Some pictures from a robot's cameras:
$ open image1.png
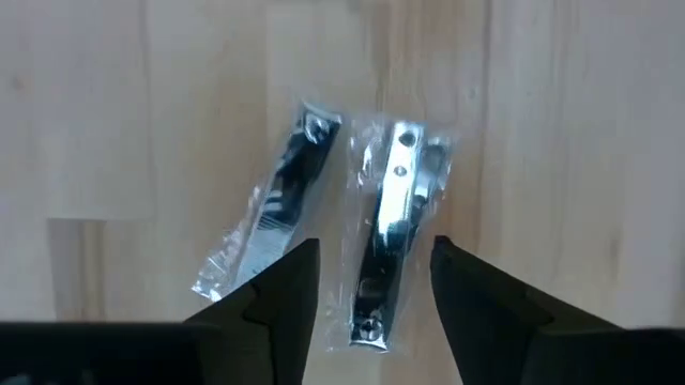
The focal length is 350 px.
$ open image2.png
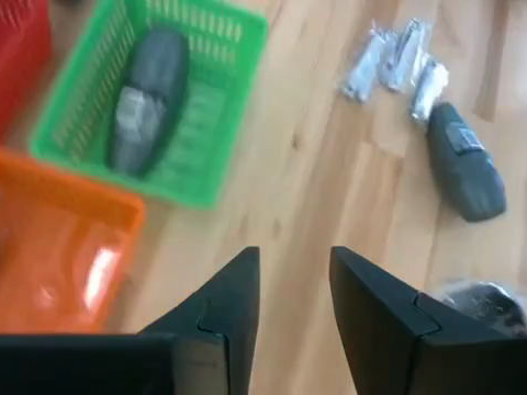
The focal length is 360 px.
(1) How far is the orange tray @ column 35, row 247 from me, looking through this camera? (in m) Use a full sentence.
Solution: Seen from the camera, the orange tray @ column 35, row 247 lies at a depth of 0.24 meters.
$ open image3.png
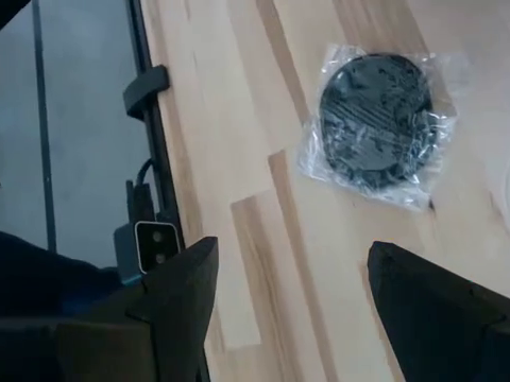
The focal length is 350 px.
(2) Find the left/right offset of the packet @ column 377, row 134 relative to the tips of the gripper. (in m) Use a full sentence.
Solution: Compared with the fingertips, the packet @ column 377, row 134 sits off to the side by 0.07 meters right.
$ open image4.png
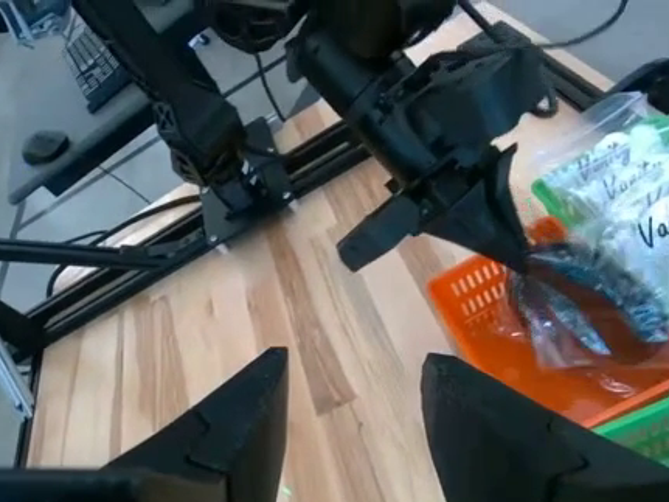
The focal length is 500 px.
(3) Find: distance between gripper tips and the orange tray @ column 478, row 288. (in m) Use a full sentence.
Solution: The Euclidean distance from the gripper fingertips to the orange tray @ column 478, row 288 is 0.33 meters.
